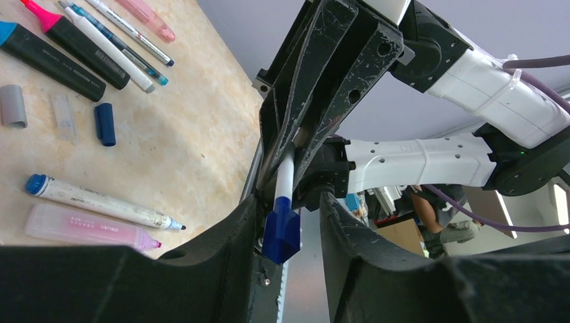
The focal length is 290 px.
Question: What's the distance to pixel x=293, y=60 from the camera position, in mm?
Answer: 196

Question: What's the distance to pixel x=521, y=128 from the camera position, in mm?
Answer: 341

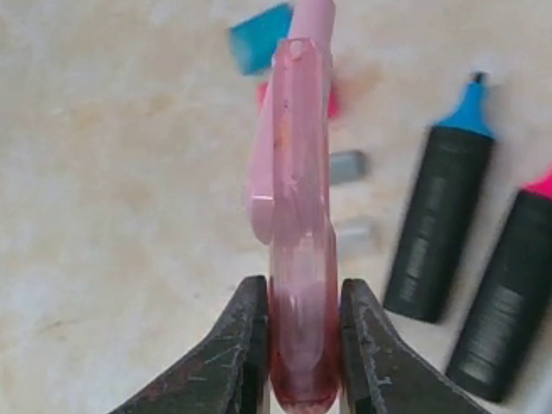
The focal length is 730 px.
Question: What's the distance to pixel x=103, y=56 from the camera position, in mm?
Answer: 408

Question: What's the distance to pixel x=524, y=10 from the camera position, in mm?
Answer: 292

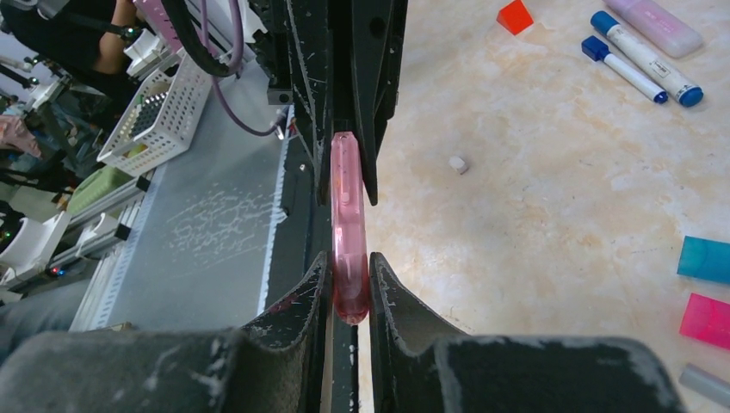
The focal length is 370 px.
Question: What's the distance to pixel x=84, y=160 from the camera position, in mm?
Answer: 2927

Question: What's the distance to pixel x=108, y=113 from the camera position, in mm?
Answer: 2902

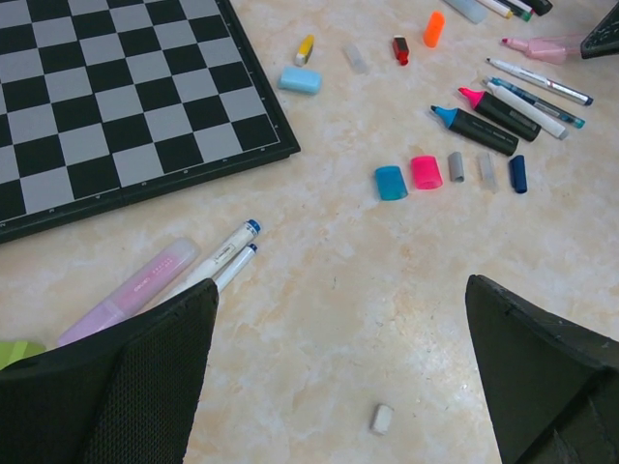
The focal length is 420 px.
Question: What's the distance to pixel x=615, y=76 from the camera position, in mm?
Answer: 492

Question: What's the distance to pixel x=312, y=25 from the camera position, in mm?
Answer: 490

